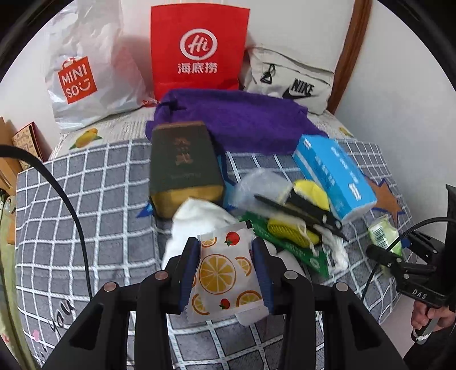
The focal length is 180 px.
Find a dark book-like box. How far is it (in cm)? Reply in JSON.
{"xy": [184, 165], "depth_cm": 17.8}
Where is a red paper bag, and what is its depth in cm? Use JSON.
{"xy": [199, 48], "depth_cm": 29.2}
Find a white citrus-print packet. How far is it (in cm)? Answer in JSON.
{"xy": [224, 273], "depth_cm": 10.2}
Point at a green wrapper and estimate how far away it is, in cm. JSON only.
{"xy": [291, 245], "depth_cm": 17.9}
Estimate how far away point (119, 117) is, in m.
0.329
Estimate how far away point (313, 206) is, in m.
0.219
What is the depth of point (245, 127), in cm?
33.6
